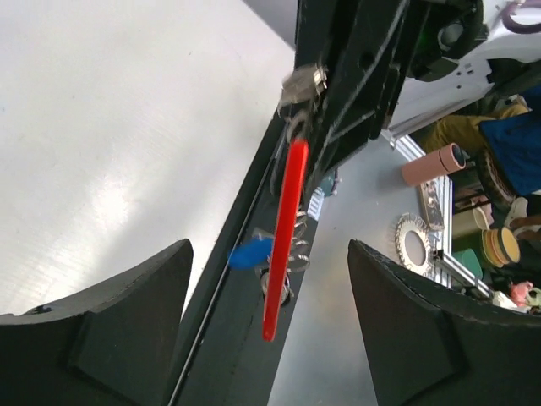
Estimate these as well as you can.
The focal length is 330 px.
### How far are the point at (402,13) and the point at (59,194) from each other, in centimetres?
39.0 centimetres.

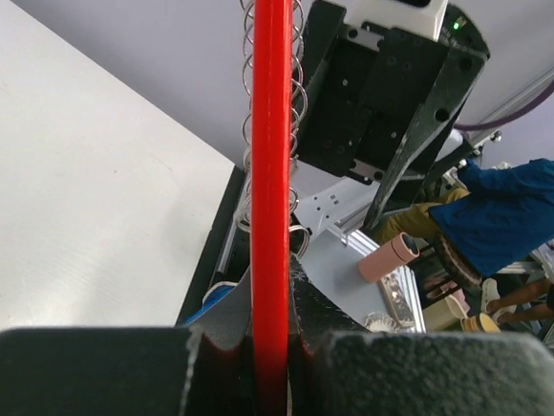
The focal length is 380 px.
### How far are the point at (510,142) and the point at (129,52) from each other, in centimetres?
278.7 centimetres.

